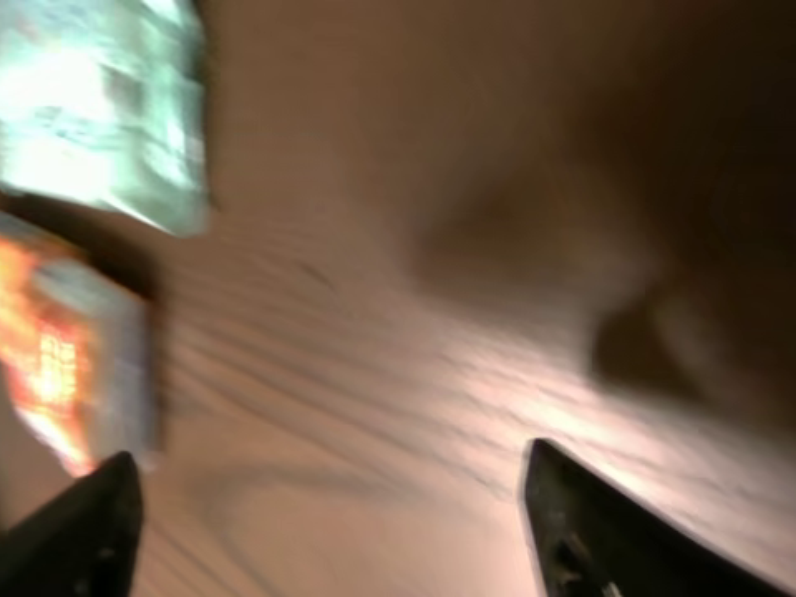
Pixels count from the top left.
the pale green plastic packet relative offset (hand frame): 6.8 centimeters left, 6.0 centimeters up, 8.8 centimeters forward.
